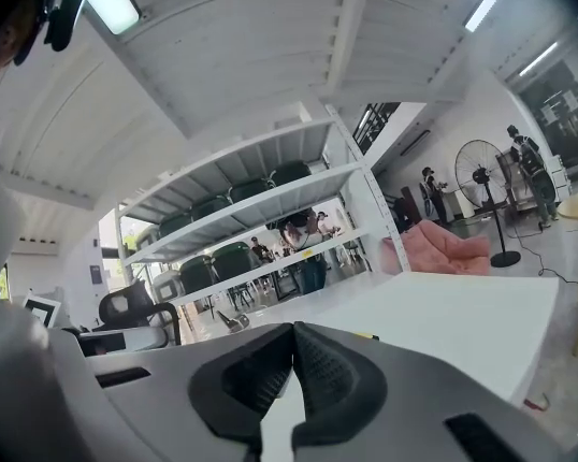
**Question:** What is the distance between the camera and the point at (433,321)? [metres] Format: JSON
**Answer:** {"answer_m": 0.279}

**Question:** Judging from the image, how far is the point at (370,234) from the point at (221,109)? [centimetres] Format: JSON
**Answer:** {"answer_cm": 227.8}

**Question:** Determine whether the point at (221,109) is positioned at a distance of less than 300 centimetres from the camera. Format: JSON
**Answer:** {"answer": true}

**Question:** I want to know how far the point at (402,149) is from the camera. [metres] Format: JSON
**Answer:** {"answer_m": 4.202}

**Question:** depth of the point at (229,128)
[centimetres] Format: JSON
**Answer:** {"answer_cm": 179.0}

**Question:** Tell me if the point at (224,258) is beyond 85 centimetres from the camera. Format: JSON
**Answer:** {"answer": true}

